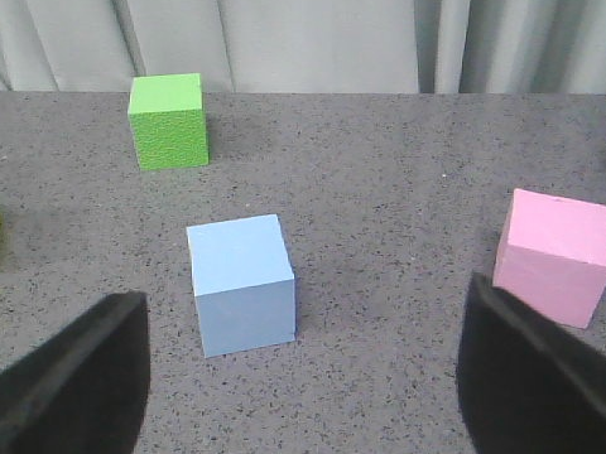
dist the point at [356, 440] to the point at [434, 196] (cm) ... 23.0
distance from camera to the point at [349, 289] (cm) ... 44.6
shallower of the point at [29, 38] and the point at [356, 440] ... point at [356, 440]
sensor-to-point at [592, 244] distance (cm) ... 39.2
